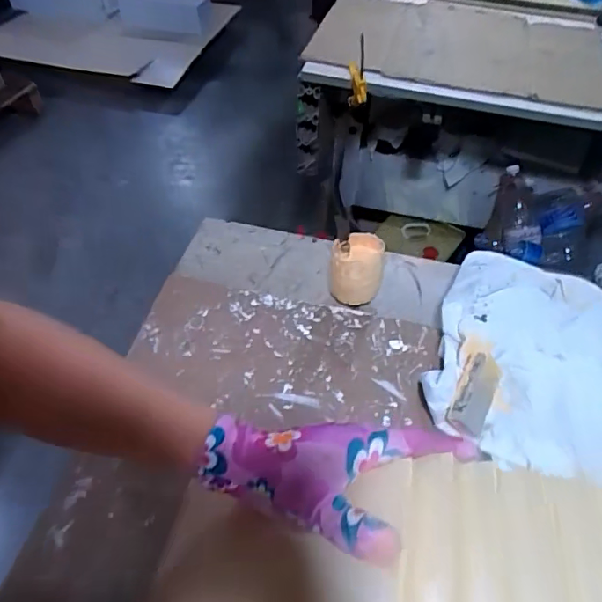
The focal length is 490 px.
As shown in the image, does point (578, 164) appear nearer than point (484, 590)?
No

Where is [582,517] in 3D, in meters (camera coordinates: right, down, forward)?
(0.169, 0.130, 0.297)

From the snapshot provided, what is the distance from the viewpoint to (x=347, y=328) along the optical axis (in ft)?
1.79

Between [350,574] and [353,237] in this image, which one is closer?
[350,574]

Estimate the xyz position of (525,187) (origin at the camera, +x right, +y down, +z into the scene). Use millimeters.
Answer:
(628, -316, 1382)

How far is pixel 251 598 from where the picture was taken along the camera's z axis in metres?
0.31

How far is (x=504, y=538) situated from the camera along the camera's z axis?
0.31 m

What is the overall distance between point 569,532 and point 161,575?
27.4cm

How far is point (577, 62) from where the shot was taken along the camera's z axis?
981 mm

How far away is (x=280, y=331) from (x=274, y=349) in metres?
0.03

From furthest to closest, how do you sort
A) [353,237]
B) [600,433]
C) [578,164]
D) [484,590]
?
[578,164] → [353,237] → [600,433] → [484,590]

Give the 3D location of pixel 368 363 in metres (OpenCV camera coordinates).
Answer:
(0.070, 0.066, 0.516)

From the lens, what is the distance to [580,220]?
130.7 centimetres

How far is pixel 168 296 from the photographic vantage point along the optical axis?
1.829ft

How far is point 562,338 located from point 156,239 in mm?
1941

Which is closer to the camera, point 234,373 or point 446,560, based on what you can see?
point 446,560

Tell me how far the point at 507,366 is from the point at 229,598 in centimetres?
33.1

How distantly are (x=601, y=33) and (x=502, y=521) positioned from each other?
1.33 m

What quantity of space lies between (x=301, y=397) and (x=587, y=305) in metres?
0.35

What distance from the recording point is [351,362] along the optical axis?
51.4 cm

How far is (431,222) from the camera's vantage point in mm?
1602

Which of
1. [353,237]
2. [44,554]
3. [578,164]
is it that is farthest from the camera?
[578,164]

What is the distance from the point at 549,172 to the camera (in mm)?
1448
